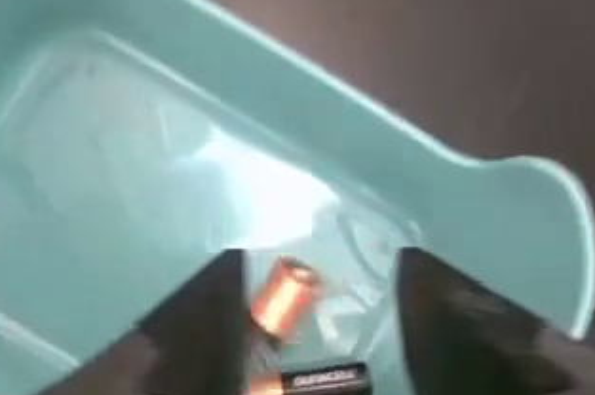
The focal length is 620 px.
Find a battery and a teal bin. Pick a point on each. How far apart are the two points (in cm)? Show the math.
Battery: pixel (286, 299), depth ~ 22.1 cm
Teal bin: pixel (92, 137), depth ~ 23.3 cm
Difference across the image ~ 9.3 cm
Depth difference = 23.3 - 22.1 = 1.2 cm
Total distance = sqrt(difference across the image**2 + depth difference**2) = sqrt(9.3**2 + 1.2**2) = 9.4 cm
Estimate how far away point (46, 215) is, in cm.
22.8
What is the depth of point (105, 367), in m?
0.066
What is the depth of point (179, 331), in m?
0.074
